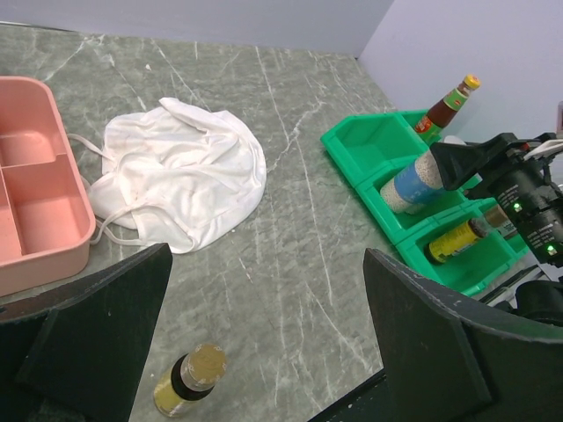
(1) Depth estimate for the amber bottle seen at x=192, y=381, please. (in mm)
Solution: Depth: 234 mm.
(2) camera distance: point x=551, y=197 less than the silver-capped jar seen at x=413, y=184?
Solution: yes
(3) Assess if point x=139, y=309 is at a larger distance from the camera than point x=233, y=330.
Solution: no
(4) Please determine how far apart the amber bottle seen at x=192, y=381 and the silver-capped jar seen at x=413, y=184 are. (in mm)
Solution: Somewhere around 453 mm.
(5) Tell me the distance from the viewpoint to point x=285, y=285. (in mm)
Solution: Somewhere near 474 mm.
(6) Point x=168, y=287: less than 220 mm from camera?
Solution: no
